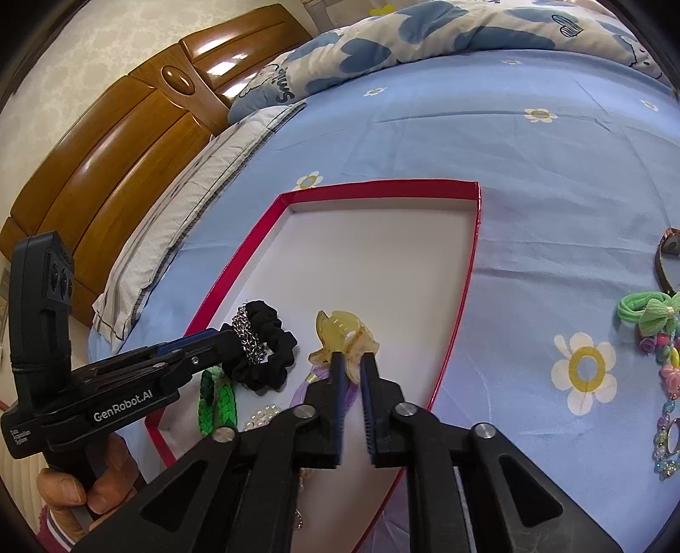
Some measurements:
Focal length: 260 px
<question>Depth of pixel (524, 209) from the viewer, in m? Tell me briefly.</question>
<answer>Seen from the camera, pixel (524, 209) lies at a depth of 0.158 m.</answer>
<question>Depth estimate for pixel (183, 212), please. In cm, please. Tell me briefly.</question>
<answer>The range from the camera to pixel (183, 212) is 44.0 cm.</answer>
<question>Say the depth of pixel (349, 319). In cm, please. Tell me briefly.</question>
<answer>Pixel (349, 319) appears at a camera distance of 14.1 cm.</answer>
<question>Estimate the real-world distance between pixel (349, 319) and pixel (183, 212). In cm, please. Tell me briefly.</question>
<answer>Straight-line distance, pixel (349, 319) to pixel (183, 212): 48.0 cm.</answer>
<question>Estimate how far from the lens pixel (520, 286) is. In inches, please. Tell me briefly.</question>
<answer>The camera sees pixel (520, 286) at a depth of 5.3 in.</answer>
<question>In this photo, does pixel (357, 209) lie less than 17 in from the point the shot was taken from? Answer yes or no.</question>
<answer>Yes</answer>
